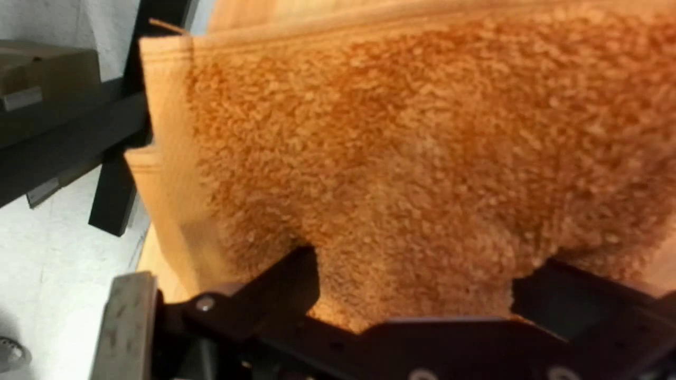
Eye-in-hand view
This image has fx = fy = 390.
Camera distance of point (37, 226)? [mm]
873 mm
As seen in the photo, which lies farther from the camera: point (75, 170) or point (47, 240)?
point (47, 240)
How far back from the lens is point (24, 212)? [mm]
857 mm
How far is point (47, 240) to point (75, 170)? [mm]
353 mm
